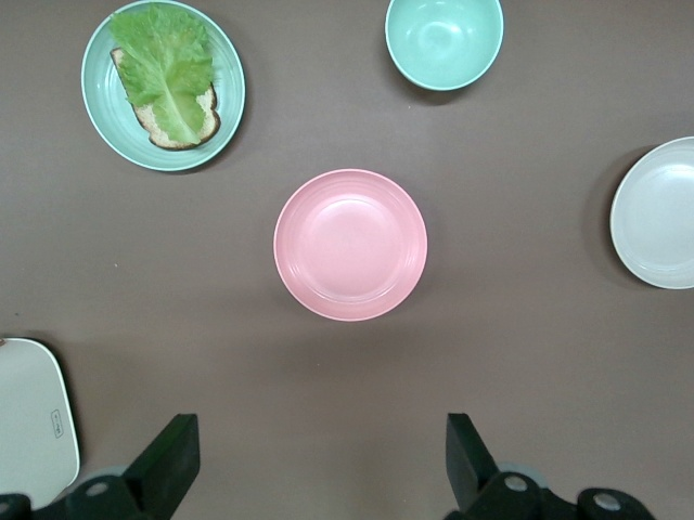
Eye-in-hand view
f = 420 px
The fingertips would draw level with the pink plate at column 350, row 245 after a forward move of 40.1cm.
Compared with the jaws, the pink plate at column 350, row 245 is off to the right.
